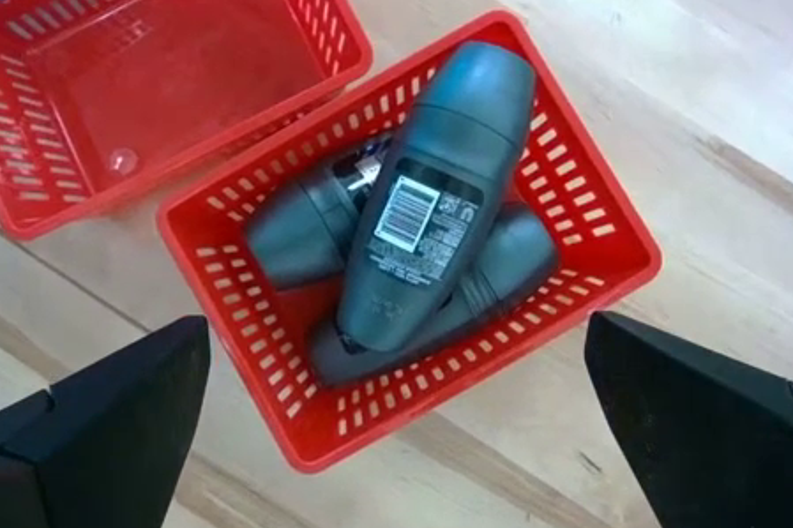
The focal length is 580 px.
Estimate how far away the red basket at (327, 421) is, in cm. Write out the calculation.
Physical size ≈ 15.3 cm
Edges: (224, 344), (589, 136)
Apparent size = √((589 - 224)² + (344 - 136)²) = 420 px
Distance from the camera = focal length · physical size / apparent size = 580 · 15.3 / 420 = 21.1 cm
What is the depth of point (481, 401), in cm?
26.2
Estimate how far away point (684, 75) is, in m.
0.267
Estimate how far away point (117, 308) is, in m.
0.268
